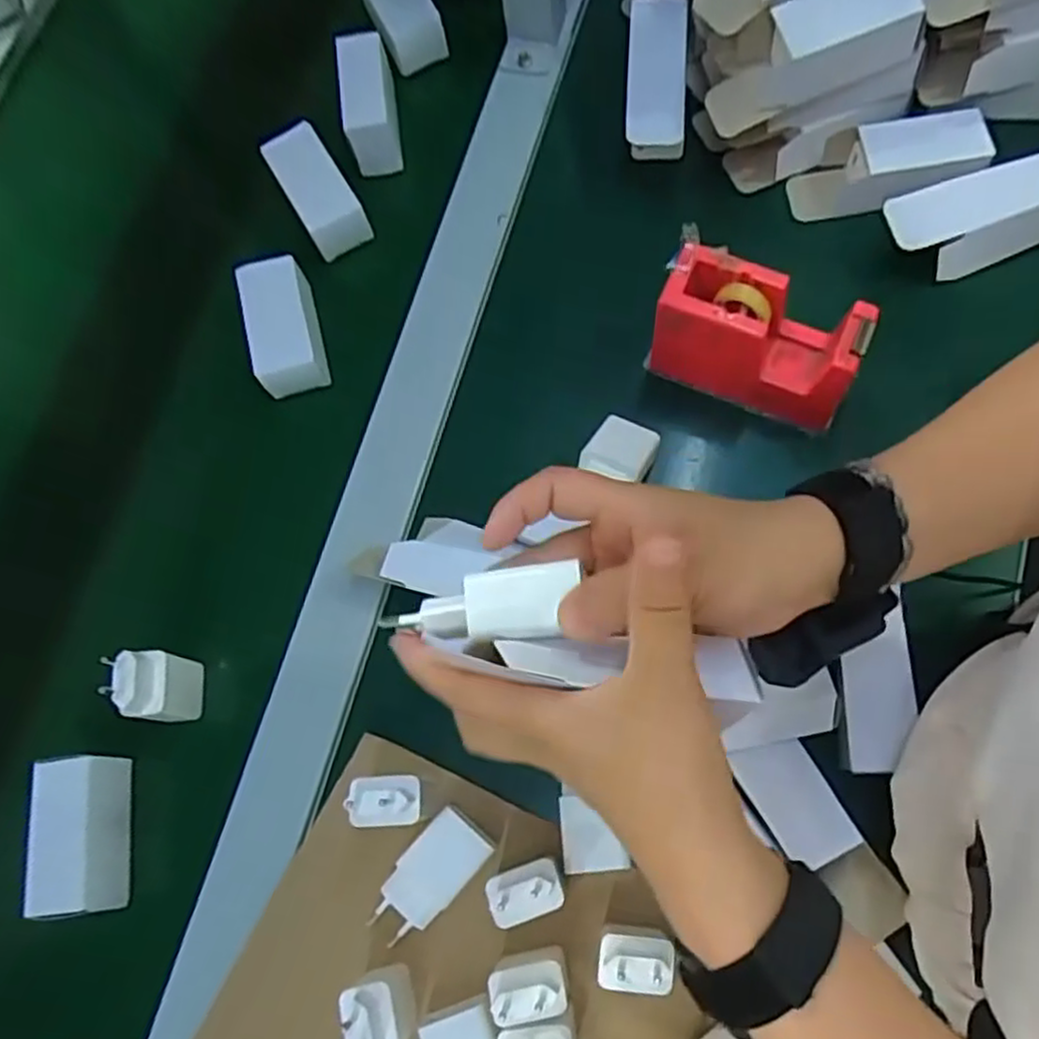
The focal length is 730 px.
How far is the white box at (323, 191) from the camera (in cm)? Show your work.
Edge pixels: (284, 131), (354, 250)
Physical span ≈ 10.5 cm
Apparent span = √((354 − 284)² + (250 − 131)²) = 138 px
Distance from the camera = focal length × physical span ÷ apparent span = 730 × 10.5 ÷ 138 = 55.5 cm
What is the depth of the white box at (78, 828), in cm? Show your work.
Edge pixels: (79, 756), (76, 916)
Physical span ≈ 9.8 cm
Apparent span = √((79 − 76)² + (916 − 756)²) = 160 px
Distance from the camera = focal length × physical span ÷ apparent span = 730 × 9.8 ÷ 160 = 44.7 cm
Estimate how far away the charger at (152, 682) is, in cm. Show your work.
Edge pixels: (99, 688), (204, 688)
Physical span ≈ 6.6 cm
Apparent span = 204 − 99 = 105 px
Distance from the camera = focal length × physical span ÷ apparent span = 730 × 6.6 ÷ 105 = 45.9 cm
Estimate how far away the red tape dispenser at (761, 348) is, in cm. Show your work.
Edge pixels: (658, 297), (858, 373)
Physical span ≈ 14.1 cm
Apparent span = √((858 − 658)² + (373 − 297)²) = 214 px
Distance from the camera = focal length × physical span ÷ apparent span = 730 × 14.1 ÷ 214 = 48.1 cm
